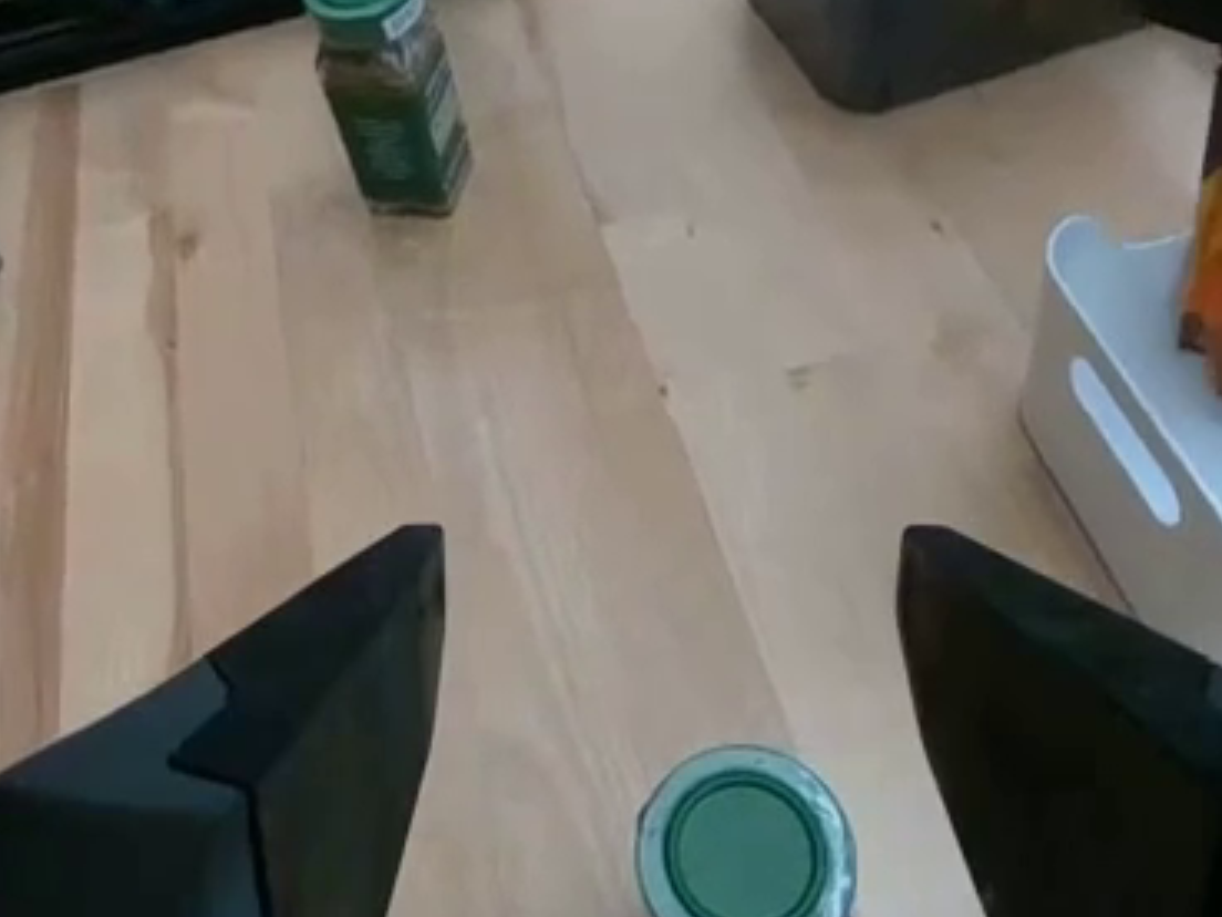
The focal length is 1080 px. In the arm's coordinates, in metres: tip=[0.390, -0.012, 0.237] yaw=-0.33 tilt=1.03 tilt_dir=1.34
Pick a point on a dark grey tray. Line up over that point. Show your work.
Dark grey tray: at (908, 28)
Spot straight below the gripper: (739, 882)
Offset right in the picture ≈ 0.100 m
Offset up in the picture ≈ 0.341 m
Picture right, in the arm's axes = (cos(yaw), sin(yaw)) = (cos(-0.33), sin(-0.33)) = (0.946, -0.324)
Picture up, in the arm's axes = (-sin(yaw), cos(yaw)) = (0.324, 0.946)
Move = offset right × picture right + offset up × picture up = 0.100 × (0.946, -0.324) + 0.341 × (0.324, 0.946) = (0.205, 0.290) m
Target = tip + move = (0.390, -0.012) + (0.205, 0.290) = (0.595, 0.278) m
Distance to move = √(0.205² + 0.290²) = 0.355 m
Already lined up (within 0.02 m)? 0.355 ≥ 0.02, so no
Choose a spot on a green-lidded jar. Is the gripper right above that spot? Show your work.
Green-lidded jar: at (745, 835)
Spot straight below the gripper: (739, 882)
Offset right in the picture ≈ 0.001 m
Offset up in the picture ≈ 0.009 m
Picture right, in the arm's axes = (cos(yaw), sin(yaw)) = (cos(-0.33), sin(-0.33)) = (0.946, -0.324)
Picture up, in the arm's axes = (-sin(yaw), cos(yaw)) = (0.324, 0.946)
Move = offset right × picture right + offset up × picture up = 0.001 × (0.946, -0.324) + 0.009 × (0.324, 0.946) = (0.004, 0.008) m
Target = tip + move = (0.390, -0.012) + (0.004, 0.008) = (0.394, -0.004) m
Distance to move = √(0.004² + 0.008²) = 0.009 m
Lined up (within 0.02 m)? 0.009 < 0.02, so yes
